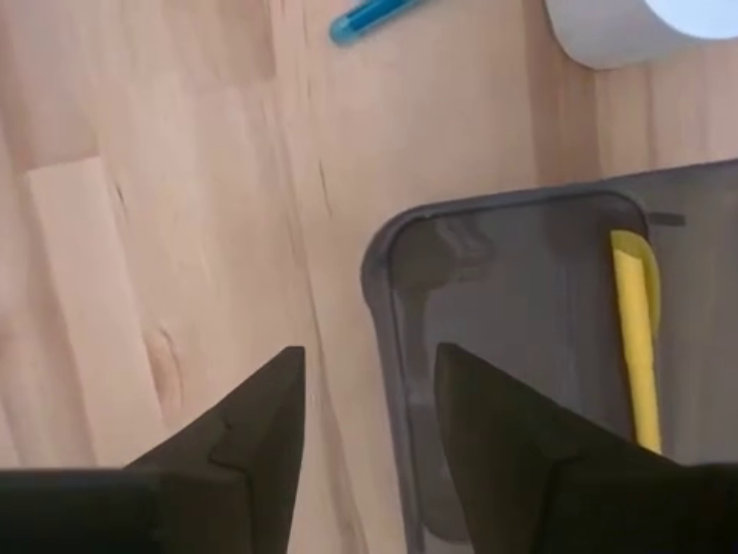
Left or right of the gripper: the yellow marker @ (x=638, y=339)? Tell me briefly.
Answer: From what I can see, right.
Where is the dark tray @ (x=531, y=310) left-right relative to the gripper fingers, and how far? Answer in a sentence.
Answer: I'd say 8.8 cm right.
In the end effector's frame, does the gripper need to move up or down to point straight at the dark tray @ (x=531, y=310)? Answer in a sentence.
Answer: Move the gripper down.
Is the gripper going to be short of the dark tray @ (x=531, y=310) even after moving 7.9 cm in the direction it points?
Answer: Yes
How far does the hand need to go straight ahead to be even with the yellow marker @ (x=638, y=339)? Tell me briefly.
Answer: About 10.5 cm.
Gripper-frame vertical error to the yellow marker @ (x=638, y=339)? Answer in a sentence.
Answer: It's 4.8 cm down in the gripper's frame.
